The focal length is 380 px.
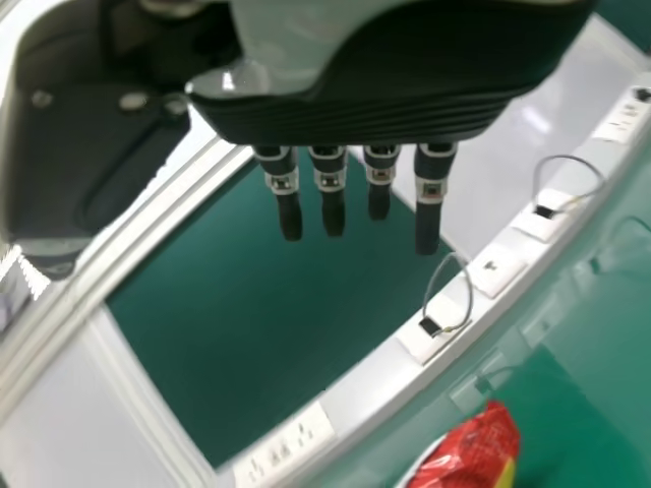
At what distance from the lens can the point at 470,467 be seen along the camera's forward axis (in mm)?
154

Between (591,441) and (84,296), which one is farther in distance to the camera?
(84,296)

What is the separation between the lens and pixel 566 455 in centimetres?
16.4

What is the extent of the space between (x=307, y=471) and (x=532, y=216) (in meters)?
0.49

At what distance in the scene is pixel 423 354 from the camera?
1.670ft

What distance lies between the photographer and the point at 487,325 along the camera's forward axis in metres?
0.49

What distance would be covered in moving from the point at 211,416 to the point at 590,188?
0.70 meters

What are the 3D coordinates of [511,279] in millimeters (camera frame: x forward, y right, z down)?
(499, 226, 48)

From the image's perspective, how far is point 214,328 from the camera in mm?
604

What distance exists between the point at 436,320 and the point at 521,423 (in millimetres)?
303

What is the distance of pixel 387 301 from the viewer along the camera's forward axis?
577mm

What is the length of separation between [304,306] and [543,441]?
0.44 meters

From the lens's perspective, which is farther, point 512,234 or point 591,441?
point 512,234

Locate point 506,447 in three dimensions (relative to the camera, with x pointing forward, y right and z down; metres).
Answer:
(0.165, 0.079, 0.101)

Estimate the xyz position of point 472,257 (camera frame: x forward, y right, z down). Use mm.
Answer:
(566, 192, 20)

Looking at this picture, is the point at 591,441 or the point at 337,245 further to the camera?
the point at 337,245

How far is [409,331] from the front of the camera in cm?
54.7

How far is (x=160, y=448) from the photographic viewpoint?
57.3cm

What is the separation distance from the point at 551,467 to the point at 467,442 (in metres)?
0.05

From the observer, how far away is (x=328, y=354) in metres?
0.58

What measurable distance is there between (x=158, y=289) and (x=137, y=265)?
0.208 feet
